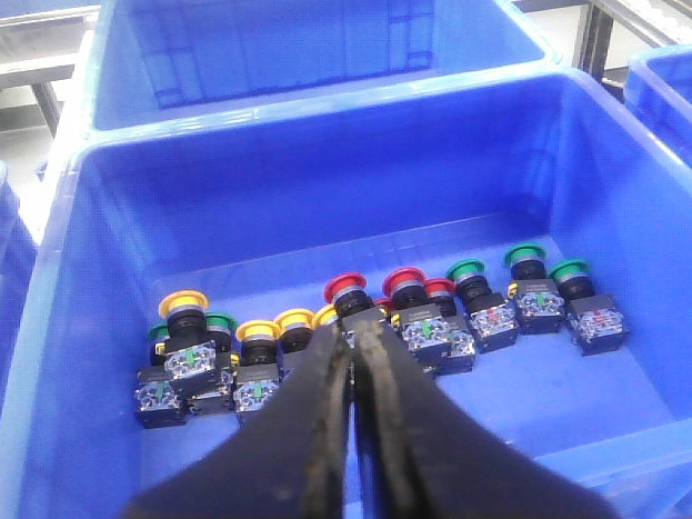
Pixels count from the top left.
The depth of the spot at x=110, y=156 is 422 millimetres.
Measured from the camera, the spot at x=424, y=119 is 461 millimetres away.
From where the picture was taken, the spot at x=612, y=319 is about 437 millimetres away.
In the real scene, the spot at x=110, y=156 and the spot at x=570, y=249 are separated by 405 millimetres, point to point.
